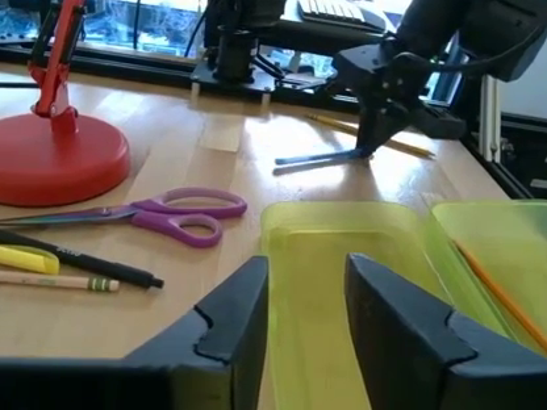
the spot at column 67, row 158 camera depth: 14.6in
the spot at column 50, row 203 camera depth: 13.8in
the spot at column 380, row 302 camera depth: 3.2in
